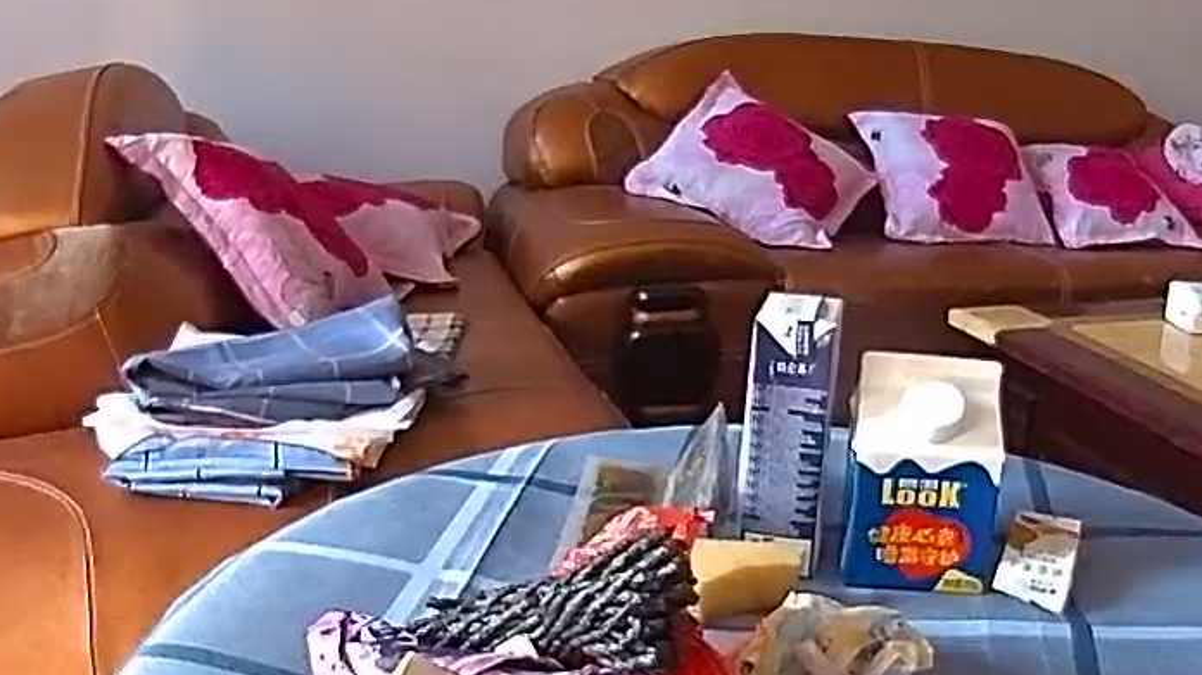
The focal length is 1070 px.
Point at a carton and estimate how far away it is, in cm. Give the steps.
Position in the image: (929, 416)
Opposite edges: (848, 467), (1001, 478)
Apparent span = √((1001 - 848)² + (478 - 467)²) = 153 px
Actual span ≈ 7.4 cm
Depth = focal length × actual span / apparent span = 1070 × 7.4 / 153 = 51.8 cm
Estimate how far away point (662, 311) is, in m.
2.06
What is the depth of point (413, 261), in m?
1.97
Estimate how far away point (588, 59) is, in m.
2.78
